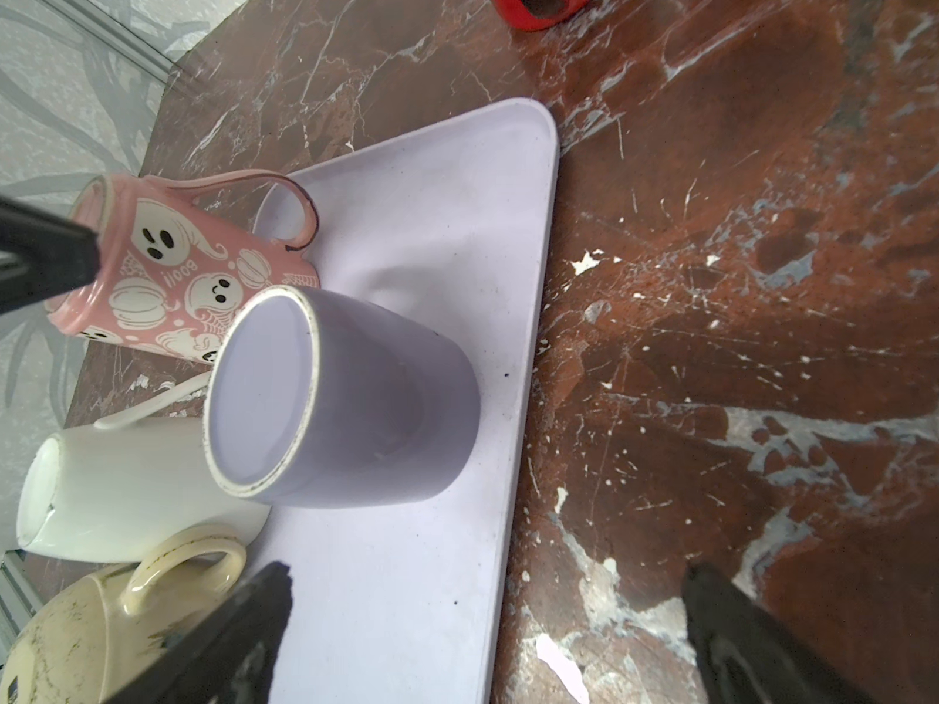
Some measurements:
Side of the mug at (336,389) with respect to the end effector: left or right? left
What's the vertical misalignment between the gripper heading and the mug at (336,389), seen in the wrist cam, in centimetres? up 1.9 centimetres
From this vantage point, how far off is the mug at (336,389), in centimetres? 13.2 centimetres
